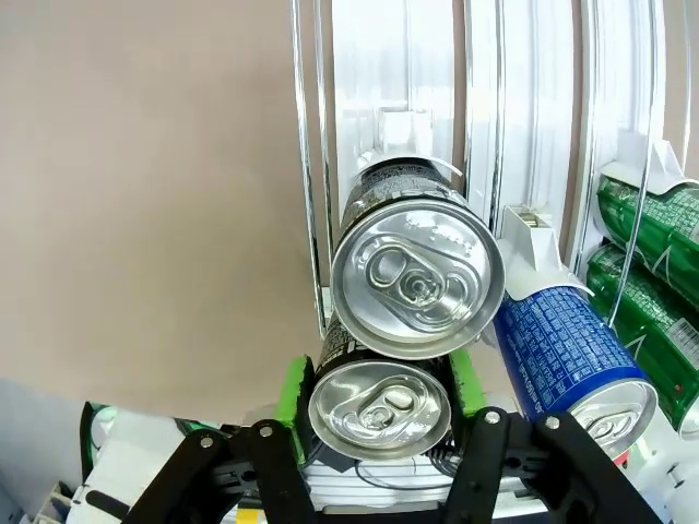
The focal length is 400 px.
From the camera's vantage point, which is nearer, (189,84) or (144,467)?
(189,84)

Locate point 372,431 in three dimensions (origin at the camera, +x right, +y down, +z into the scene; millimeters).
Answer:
(9, 59, 132)

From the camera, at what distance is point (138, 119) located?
0.21m

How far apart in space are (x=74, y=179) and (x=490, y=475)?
297mm

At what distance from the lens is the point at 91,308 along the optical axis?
279 millimetres

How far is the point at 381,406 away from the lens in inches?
5.04

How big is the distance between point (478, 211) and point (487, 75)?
7.9 cm

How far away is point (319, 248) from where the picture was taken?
24.5 cm

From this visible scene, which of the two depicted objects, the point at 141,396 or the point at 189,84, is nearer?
the point at 189,84

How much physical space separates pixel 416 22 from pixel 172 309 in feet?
0.82

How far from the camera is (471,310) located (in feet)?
0.38

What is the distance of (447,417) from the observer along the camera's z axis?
0.423 ft

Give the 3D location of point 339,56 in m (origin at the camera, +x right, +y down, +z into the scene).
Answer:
(-0.005, -0.111, 0.189)

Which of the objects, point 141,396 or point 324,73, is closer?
point 324,73

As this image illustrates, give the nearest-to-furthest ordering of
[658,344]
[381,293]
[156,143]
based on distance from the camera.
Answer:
[381,293]
[658,344]
[156,143]

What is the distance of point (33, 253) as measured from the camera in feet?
0.85

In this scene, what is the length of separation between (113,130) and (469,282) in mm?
236

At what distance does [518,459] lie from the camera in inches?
3.60

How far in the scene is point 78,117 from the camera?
0.21 m

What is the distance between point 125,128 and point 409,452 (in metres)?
0.24

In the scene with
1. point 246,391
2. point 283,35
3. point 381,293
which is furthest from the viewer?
point 246,391

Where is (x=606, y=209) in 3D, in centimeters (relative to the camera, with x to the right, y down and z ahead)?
(15.3, -3.4, 19.9)

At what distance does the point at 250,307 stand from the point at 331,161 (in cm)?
11.5
